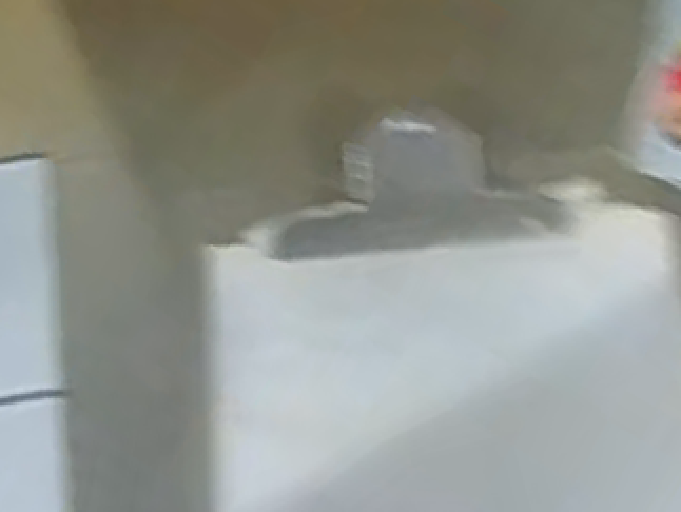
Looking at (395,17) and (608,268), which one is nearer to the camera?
(608,268)

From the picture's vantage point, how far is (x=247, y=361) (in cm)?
60.2

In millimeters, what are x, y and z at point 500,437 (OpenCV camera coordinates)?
(72, 81, 587)

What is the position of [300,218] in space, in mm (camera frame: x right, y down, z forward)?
(-20, -19, 627)

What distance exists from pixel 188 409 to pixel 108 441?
0.127 feet

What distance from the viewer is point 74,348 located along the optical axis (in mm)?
605

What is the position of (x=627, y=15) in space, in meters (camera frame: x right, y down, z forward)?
(0.156, -0.130, 0.696)

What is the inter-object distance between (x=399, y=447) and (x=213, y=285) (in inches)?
4.54

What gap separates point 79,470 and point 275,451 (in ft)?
0.293

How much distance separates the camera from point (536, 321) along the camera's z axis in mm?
604

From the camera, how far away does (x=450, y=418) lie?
593 millimetres

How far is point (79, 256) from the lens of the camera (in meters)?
0.624

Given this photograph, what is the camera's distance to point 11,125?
2.199ft

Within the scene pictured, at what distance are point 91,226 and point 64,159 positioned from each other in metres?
0.044

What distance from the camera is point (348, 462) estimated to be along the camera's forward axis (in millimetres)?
588

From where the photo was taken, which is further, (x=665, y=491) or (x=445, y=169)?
(x=445, y=169)

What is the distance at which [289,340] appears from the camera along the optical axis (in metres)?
0.606

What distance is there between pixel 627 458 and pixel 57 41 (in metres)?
0.363

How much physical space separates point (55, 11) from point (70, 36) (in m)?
0.019

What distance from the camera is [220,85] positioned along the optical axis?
669 mm

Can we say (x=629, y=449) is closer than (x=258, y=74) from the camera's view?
Yes
